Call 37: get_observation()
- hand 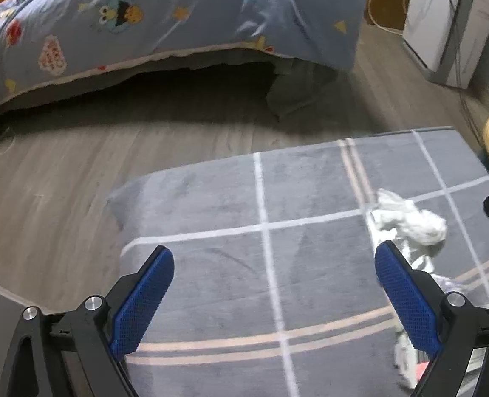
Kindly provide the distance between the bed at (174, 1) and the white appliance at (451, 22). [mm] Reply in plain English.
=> Measured point to point, the bed at (174, 1) and the white appliance at (451, 22) are 947 mm apart.
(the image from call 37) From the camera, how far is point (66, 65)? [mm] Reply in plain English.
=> From the lens, point (66, 65) is about 653 mm away.
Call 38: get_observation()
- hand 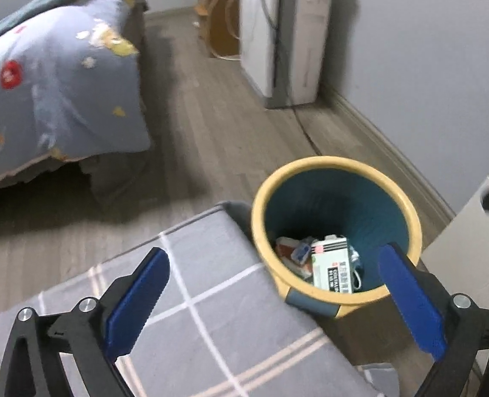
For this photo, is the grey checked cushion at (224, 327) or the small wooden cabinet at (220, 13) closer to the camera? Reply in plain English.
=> In the depth comparison of the grey checked cushion at (224, 327) and the small wooden cabinet at (220, 13), the closer one is the grey checked cushion.
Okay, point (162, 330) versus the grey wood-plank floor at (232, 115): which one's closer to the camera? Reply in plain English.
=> Measured from the camera, the closer of point (162, 330) and the grey wood-plank floor at (232, 115) is point (162, 330).
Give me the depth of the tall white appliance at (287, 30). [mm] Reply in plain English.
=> The tall white appliance at (287, 30) is at a depth of 758 mm.
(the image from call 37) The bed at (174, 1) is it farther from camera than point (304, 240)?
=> Yes
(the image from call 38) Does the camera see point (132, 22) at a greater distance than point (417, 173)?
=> Yes
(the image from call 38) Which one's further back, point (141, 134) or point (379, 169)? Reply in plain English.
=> Of point (141, 134) and point (379, 169), the more remote from the camera is point (379, 169).
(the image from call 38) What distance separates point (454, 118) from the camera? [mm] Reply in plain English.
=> Seen from the camera, point (454, 118) lies at a depth of 480 mm.
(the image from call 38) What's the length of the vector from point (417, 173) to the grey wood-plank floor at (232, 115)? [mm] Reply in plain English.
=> The grey wood-plank floor at (232, 115) lies at a distance from point (417, 173) of about 698 mm.
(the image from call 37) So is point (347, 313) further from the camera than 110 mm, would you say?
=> Yes
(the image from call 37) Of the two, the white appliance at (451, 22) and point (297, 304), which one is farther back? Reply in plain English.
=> Of the white appliance at (451, 22) and point (297, 304), the one with the larger depth is the white appliance at (451, 22).
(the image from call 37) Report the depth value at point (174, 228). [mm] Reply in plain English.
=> Point (174, 228) sits 290 mm from the camera.
